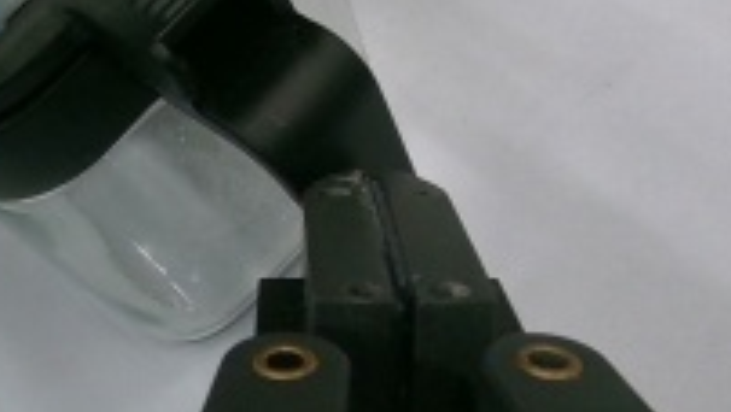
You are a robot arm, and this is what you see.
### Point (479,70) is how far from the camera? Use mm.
Around 183mm.

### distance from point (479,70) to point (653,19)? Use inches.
It's about 1.5in.

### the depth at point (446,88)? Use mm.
About 182mm from the camera.

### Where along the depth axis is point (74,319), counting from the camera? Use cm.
17.3cm, roughly.

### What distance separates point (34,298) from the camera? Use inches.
I'd say 7.0in.

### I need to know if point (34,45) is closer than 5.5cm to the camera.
nope

